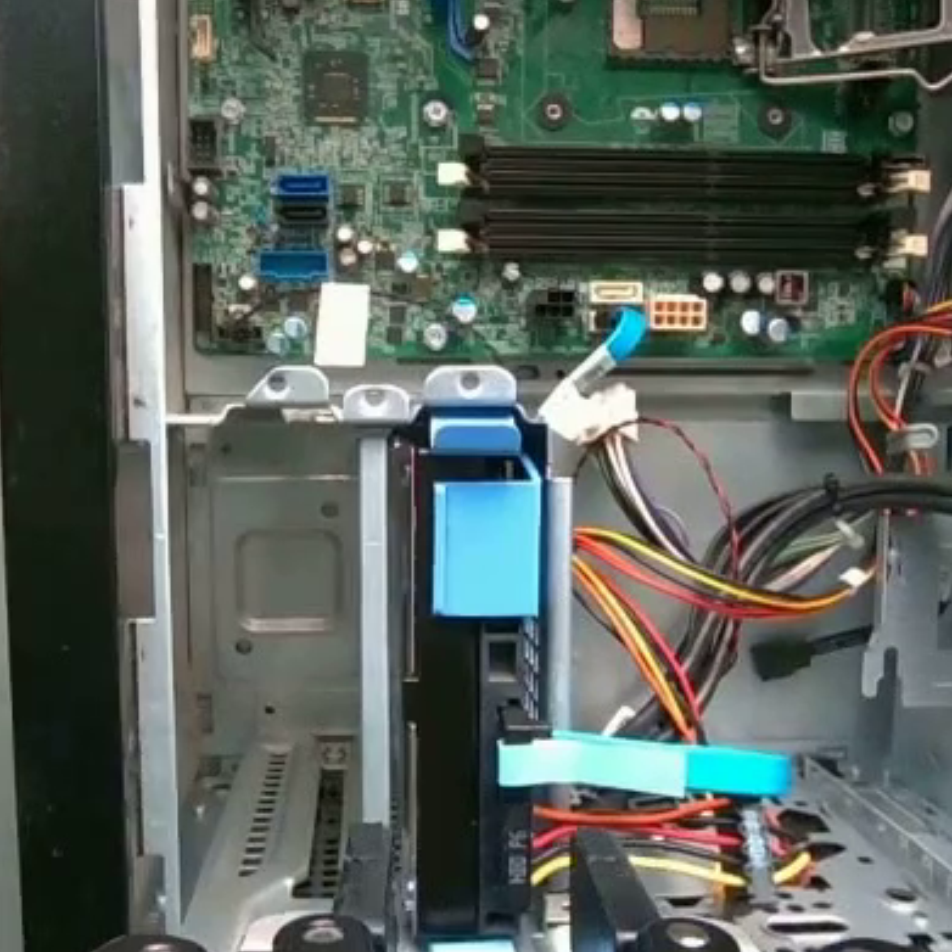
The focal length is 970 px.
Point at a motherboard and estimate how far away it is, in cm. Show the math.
Pixel: (488, 127)
Edges: (188, 133), (916, 133)
Size in the image = 916 - 188 = 728 px
Real size ≈ 24.1 cm
Distance = focal length × real size / size in the image = 970 × 24.1 / 728 = 32.1 cm
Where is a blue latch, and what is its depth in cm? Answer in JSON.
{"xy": [592, 760], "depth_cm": 18.0}
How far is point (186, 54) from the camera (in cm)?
30.5
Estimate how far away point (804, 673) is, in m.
0.353
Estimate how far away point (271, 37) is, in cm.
30.6
